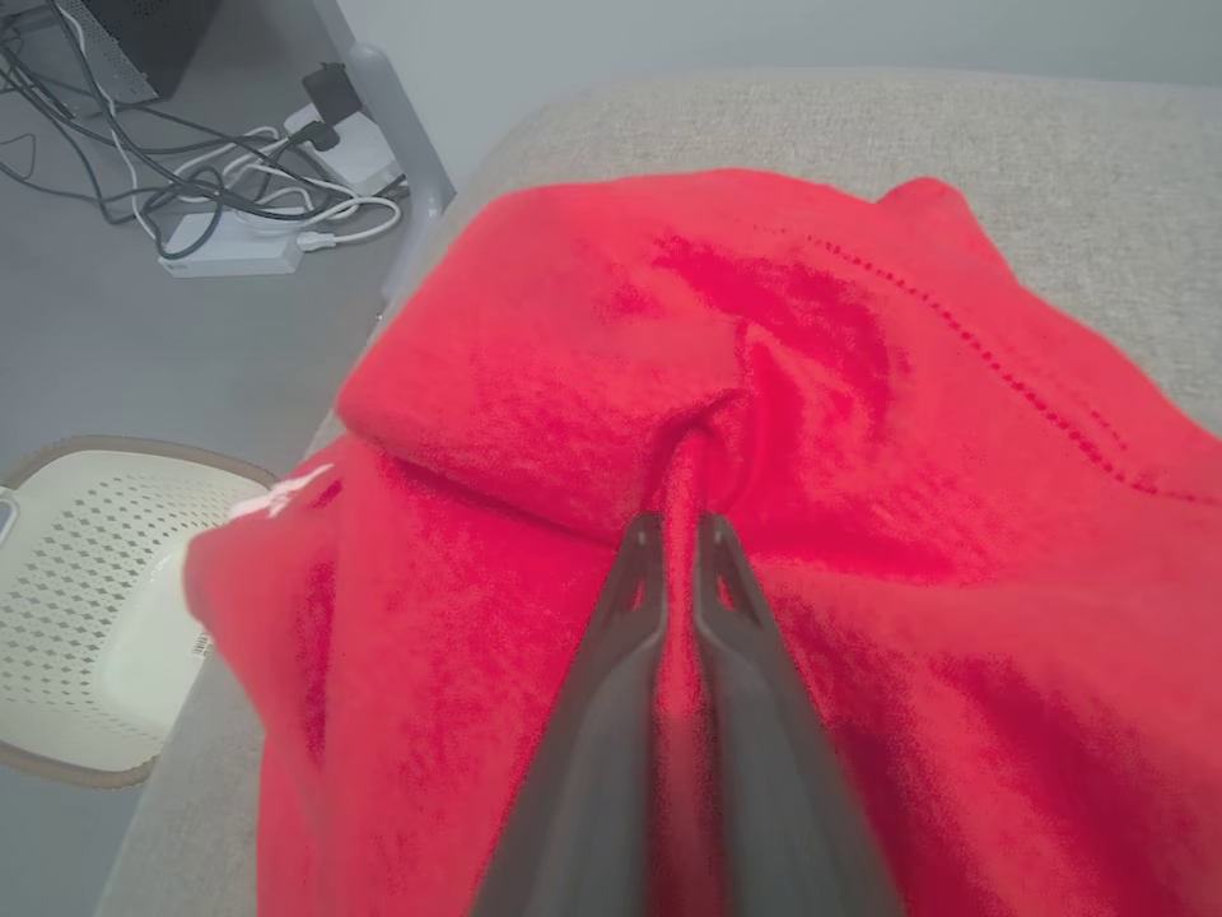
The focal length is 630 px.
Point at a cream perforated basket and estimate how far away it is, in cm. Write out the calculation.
Location: (56, 660)
Edges: (4, 761), (127, 438)
Size in pixels = √((127 - 4)² + (761 - 438)²) = 346 px
Physical size ≈ 27.2 cm
Distance = focal length · physical size / size in pixels = 630 · 27.2 / 346 = 49.5 cm
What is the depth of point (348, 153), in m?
0.85
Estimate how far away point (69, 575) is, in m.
0.53
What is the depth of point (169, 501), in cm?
55.6
